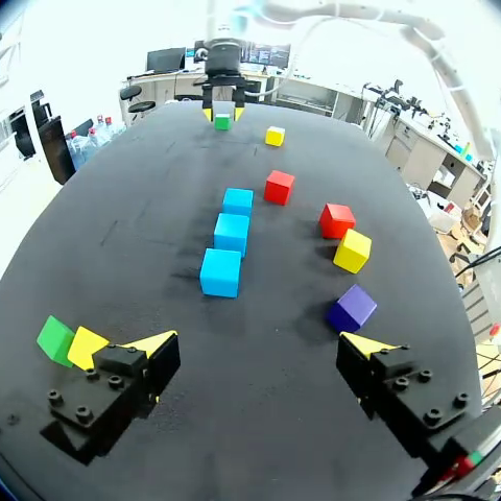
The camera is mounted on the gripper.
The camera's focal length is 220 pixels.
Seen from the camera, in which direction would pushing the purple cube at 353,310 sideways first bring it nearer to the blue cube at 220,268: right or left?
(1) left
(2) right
1
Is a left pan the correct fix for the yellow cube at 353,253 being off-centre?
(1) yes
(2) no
2
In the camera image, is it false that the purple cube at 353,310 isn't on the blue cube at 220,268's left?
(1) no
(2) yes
1
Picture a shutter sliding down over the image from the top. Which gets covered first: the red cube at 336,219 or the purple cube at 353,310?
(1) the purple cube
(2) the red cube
2
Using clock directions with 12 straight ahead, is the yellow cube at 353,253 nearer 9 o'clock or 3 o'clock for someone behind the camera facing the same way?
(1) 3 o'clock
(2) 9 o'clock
1
